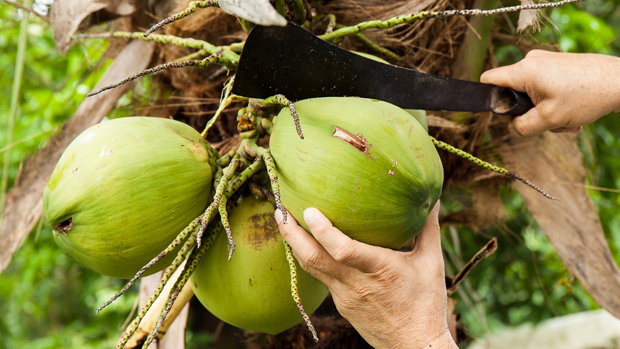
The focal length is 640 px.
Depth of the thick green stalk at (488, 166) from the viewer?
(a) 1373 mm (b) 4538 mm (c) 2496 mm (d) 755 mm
(d) 755 mm
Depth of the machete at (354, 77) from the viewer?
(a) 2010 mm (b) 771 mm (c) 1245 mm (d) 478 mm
(b) 771 mm
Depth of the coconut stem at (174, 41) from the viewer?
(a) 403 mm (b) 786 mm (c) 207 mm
(b) 786 mm
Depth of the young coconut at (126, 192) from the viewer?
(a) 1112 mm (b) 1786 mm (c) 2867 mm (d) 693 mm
(d) 693 mm
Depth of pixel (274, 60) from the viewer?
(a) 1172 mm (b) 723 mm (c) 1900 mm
(b) 723 mm
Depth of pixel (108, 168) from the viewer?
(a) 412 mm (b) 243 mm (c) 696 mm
(c) 696 mm
